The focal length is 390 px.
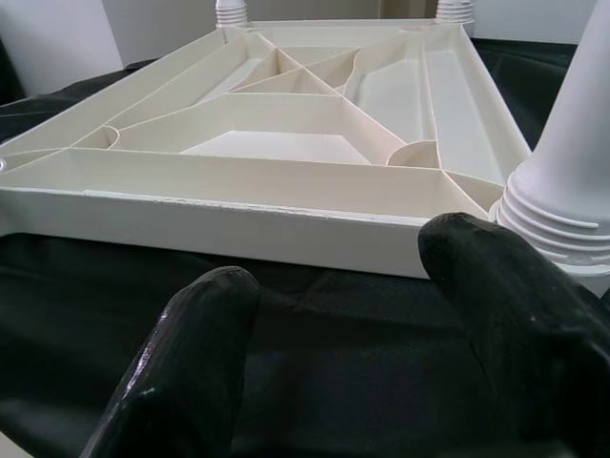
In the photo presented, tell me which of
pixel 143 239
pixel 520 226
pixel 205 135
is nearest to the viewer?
pixel 520 226

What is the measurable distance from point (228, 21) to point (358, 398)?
0.46 m

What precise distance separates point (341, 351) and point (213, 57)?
12.33 inches

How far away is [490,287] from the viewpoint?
68mm

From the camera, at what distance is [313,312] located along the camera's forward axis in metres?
0.14

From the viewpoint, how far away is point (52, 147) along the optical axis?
0.706ft

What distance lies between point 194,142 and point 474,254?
0.703 feet

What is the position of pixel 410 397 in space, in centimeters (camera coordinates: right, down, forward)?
(3.2, 5.2, 11.7)

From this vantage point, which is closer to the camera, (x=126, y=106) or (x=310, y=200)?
(x=310, y=200)

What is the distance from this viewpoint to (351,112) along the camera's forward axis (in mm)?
233

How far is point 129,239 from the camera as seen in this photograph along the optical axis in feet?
0.57

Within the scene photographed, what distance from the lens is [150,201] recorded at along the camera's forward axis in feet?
0.51

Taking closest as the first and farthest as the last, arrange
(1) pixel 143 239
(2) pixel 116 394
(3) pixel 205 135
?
(2) pixel 116 394
(1) pixel 143 239
(3) pixel 205 135

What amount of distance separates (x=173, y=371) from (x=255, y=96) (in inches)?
8.71

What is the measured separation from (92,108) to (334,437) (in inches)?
9.26

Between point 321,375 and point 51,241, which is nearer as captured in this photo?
point 321,375

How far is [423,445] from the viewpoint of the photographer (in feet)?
0.35

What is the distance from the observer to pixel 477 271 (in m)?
0.07

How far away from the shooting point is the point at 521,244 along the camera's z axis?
73mm

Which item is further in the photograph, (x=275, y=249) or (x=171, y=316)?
(x=275, y=249)

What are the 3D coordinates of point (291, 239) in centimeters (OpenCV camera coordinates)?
(-0.6, 0.6, 15.1)

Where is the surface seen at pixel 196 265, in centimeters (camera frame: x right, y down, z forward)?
(-4.6, 1.7, 16.2)

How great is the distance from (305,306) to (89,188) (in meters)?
0.14
